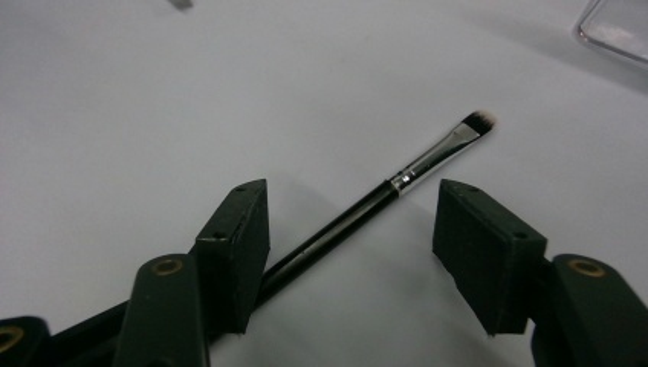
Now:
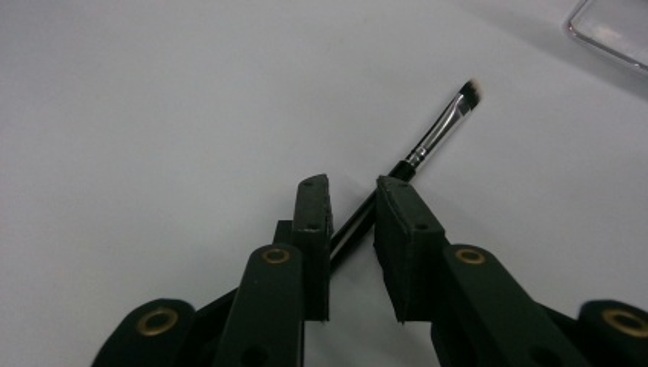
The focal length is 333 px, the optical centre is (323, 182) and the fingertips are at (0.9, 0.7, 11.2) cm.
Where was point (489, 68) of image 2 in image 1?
[499, 81]
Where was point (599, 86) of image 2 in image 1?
[617, 91]
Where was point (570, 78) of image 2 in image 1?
[585, 86]
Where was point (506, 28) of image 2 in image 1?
[513, 38]
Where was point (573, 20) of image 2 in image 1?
[583, 25]
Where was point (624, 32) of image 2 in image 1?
[636, 33]
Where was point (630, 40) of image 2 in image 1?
[643, 40]
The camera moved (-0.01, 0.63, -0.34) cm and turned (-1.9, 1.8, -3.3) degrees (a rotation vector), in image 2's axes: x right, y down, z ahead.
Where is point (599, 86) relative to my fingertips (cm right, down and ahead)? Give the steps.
Match in image 1: (617, 91)
Lens distortion: small
Without the rotation = (617, 91) rotated by (1.9, -1.8, 3.3) degrees = (606, 98)
Shift in y = 98 − 86 = 12 px
Pixels from centre = 98 − 182 = -84 px
Depth = (focal length × move down − pixels from centre × move ahead) ÷ shift = (333 × 0.63 − (-84) × (-0.34)) ÷ 12 = (209.79 − 28.56) ÷ 12 = 181.23 ÷ 12 = 15.1 cm
Right of the camera ≈ 12.7 cm
Down from the camera ≈ -4.4 cm
From the fingertips = (right, down, depth) − fingertips = (12.7, -4.4, 15.1) − (0.9, 0.7, 11.2) = (11.8, -5.1, 3.9) cm
Between the fingers? no
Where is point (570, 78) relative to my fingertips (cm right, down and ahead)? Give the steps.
Match in image 1: (585, 86)
Lens distortion: small
Without the rotation = (585, 86) rotated by (1.9, -1.8, 3.3) degrees = (576, 91)
Shift in y = 91 − 78 = 13 px
Pixels from centre = 91 − 182 = -91 px
Depth = (focal length × move down − pixels from centre × move ahead) ÷ shift = (333 × 0.63 − (-91) × (-0.34)) ÷ 13 = (209.79 − 30.94) ÷ 13 = 178.85 ÷ 13 = 13.8 cm
Right of the camera ≈ 10.4 cm
Down from the camera ≈ -4.4 cm
From the fingertips = (right, down, depth) − fingertips = (10.4, -4.4, 13.8) − (0.9, 0.7, 11.2) = (9.5, -5.1, 2.6) cm
Between the fingers? no
